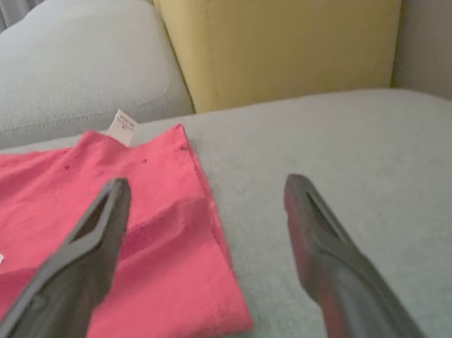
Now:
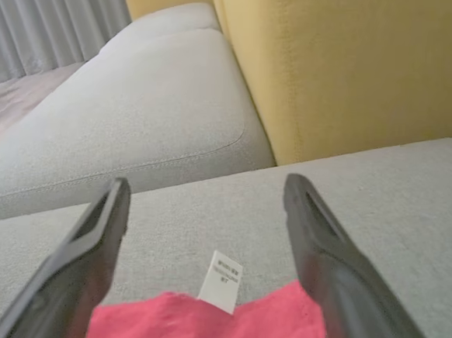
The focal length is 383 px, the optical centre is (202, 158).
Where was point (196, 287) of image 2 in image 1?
hidden
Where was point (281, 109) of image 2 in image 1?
[201, 67]
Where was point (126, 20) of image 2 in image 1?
out of view
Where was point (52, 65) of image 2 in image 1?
out of view
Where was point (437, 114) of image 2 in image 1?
[332, 74]
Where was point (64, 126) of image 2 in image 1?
out of view
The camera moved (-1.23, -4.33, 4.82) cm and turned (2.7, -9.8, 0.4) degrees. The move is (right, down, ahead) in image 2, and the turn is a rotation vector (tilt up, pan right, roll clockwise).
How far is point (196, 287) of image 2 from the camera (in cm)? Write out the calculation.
Same point in image 1: hidden, so can't triangulate
Depth: about 26.0 cm
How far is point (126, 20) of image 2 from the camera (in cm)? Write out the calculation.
Same point in image 1: out of view, so can't triangulate
Depth: about 354.4 cm
